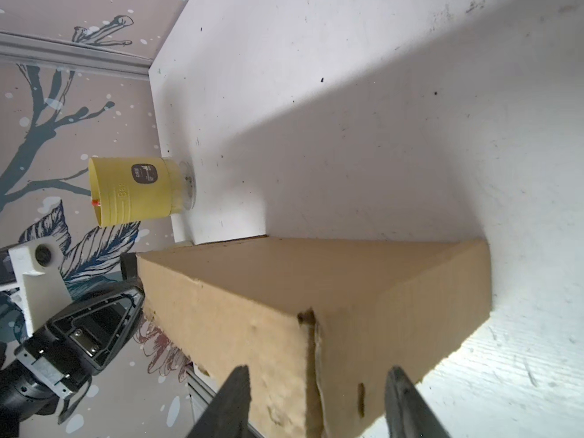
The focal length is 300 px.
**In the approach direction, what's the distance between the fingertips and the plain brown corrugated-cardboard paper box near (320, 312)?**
About 2.2 cm.

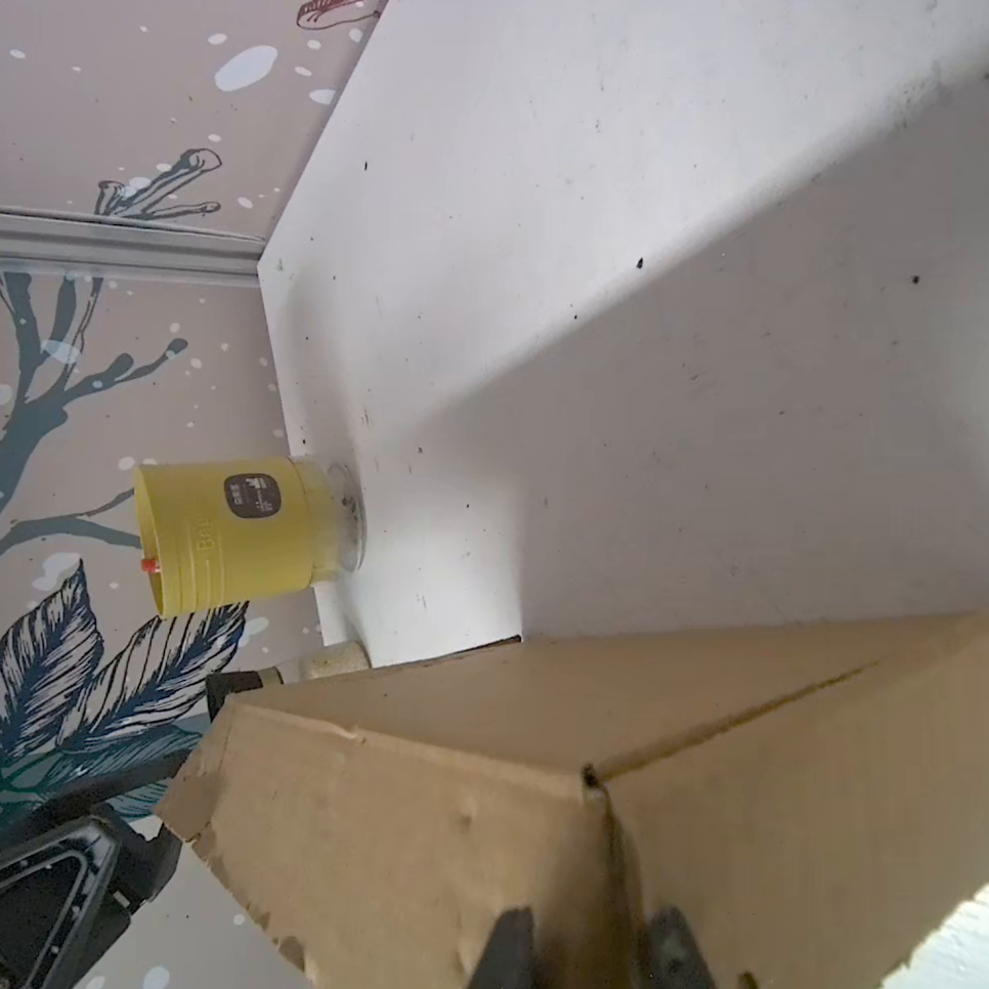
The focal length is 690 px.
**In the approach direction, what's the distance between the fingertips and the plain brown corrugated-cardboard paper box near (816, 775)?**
About 2.9 cm.

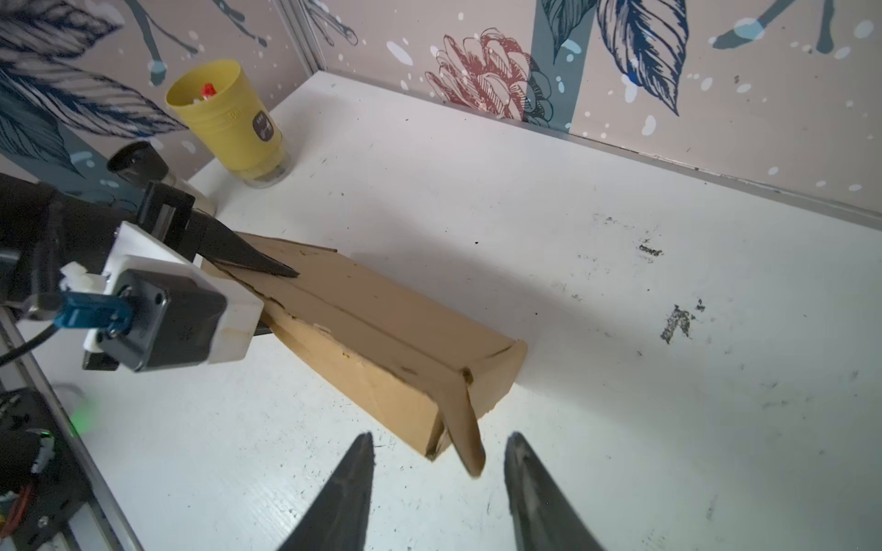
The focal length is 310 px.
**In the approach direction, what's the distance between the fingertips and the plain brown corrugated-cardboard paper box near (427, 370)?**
About 6.4 cm.

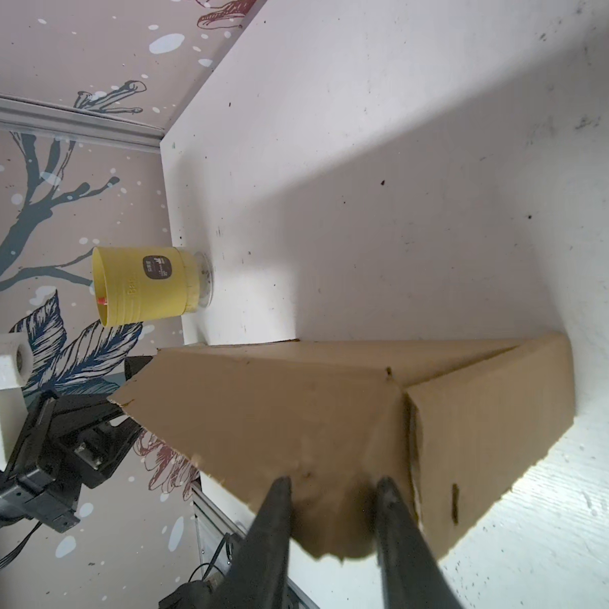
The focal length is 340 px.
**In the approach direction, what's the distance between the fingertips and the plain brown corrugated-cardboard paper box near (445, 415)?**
About 2.3 cm.

